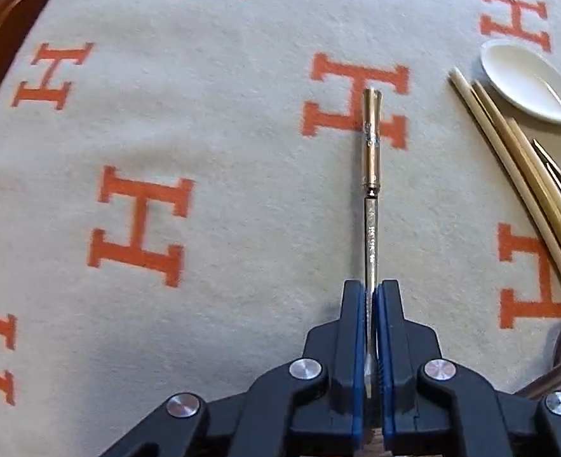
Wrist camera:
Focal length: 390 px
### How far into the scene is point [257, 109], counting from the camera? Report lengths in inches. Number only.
6.6

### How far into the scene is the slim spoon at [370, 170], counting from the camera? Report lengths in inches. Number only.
6.0

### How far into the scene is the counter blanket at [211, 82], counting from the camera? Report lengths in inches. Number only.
6.8

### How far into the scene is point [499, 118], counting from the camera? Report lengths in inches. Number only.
5.9

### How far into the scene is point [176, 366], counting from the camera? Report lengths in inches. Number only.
5.7

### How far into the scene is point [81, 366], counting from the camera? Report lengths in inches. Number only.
5.8

